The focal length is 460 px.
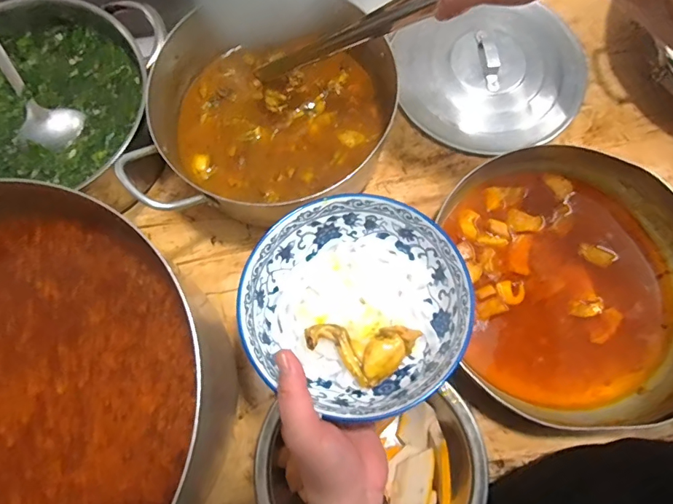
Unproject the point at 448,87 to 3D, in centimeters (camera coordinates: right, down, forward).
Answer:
(14.7, -21.6, 59.8)

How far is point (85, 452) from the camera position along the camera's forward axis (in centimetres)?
36.5

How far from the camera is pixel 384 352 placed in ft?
1.11

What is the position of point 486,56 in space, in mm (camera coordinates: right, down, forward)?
(192, -250, 581)

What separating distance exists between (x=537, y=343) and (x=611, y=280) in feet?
0.37

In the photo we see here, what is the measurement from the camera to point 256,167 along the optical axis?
51.5 centimetres

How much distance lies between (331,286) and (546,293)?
27.0 centimetres

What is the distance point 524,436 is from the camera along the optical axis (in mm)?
484

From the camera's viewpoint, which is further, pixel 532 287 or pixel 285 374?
pixel 532 287

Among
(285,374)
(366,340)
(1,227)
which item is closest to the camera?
(285,374)

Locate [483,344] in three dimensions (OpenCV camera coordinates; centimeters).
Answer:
(15.9, 10.0, 49.2)

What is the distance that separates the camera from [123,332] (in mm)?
394

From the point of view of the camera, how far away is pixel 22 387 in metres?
0.38

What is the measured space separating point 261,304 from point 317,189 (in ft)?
0.62

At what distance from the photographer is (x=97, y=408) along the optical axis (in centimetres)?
37.6

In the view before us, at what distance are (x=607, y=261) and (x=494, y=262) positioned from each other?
12.7 centimetres

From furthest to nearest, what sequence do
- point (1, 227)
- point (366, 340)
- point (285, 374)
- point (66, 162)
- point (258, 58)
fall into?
point (258, 58)
point (66, 162)
point (1, 227)
point (366, 340)
point (285, 374)

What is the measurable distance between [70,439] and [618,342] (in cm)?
53.5

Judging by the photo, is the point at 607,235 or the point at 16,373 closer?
the point at 16,373

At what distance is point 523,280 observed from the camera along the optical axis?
1.674 feet

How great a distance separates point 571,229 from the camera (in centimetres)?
52.6

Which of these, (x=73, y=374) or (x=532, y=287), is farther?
(x=532, y=287)

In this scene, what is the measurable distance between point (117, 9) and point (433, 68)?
0.39m
